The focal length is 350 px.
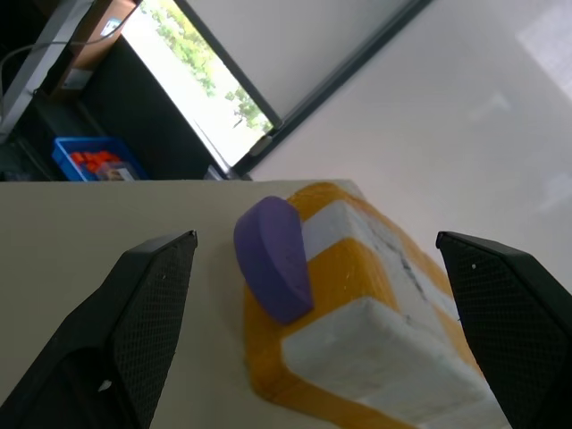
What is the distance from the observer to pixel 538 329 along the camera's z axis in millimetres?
64

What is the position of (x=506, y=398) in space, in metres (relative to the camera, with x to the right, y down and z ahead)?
(0.046, 0.039, 0.073)

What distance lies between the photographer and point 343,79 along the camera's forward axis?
37.37 inches

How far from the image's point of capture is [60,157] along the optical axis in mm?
970

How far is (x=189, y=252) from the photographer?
9.7 centimetres

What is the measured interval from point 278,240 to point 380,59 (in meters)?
0.848

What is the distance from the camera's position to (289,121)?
103.2cm

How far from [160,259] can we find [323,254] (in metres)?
0.162

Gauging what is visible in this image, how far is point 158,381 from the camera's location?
0.241 ft

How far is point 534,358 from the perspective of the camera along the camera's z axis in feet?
0.214

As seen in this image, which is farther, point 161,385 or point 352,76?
point 352,76

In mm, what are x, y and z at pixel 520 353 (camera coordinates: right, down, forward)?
(46, 27, 69)

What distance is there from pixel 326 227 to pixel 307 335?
0.075 meters

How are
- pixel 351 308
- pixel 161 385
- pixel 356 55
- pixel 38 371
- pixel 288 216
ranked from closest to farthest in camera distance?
pixel 38 371 < pixel 161 385 < pixel 351 308 < pixel 288 216 < pixel 356 55

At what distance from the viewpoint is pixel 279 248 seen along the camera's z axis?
8.75 inches

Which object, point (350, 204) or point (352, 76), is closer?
point (350, 204)

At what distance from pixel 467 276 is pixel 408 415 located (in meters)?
0.229

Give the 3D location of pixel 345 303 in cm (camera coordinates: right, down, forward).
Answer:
(3.3, 4.9, 19.6)

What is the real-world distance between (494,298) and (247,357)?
0.599 ft

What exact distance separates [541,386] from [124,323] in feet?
0.248

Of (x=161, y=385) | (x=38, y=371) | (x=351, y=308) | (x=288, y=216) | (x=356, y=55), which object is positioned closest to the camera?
(x=38, y=371)

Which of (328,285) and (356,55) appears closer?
(328,285)

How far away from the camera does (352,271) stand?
207 mm
